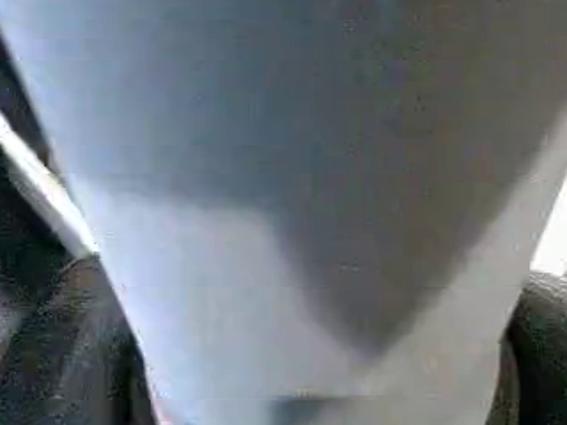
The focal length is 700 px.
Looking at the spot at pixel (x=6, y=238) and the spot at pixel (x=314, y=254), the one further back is the spot at pixel (x=6, y=238).
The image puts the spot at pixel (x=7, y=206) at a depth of 6 inches.
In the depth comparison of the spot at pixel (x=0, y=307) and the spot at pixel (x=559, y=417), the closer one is the spot at pixel (x=559, y=417).
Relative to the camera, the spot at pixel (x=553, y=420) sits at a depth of 3 inches.
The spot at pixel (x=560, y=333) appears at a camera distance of 3 inches.
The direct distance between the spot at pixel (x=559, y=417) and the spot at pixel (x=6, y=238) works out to 5 inches.
